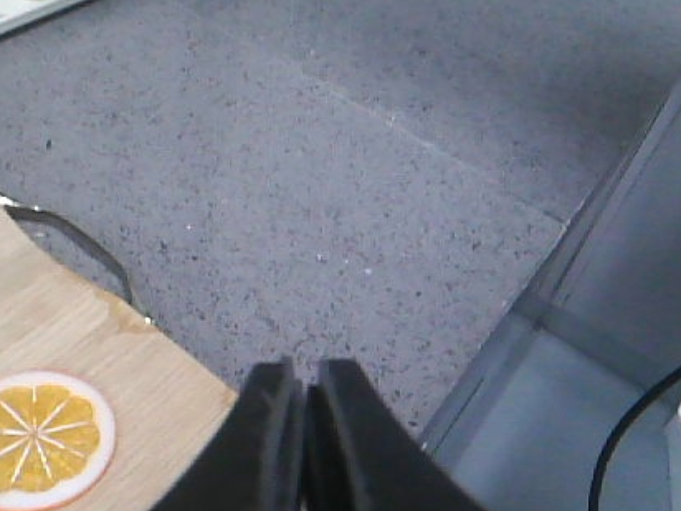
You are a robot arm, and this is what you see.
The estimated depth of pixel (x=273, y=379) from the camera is 4.6 inches.
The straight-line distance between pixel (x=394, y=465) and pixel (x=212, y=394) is 9.5 inches.
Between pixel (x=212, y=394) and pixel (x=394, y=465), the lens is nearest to pixel (x=394, y=465).
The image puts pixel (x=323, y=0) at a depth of 22.6 inches.
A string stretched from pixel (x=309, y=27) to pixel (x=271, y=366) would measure 18.1 inches.
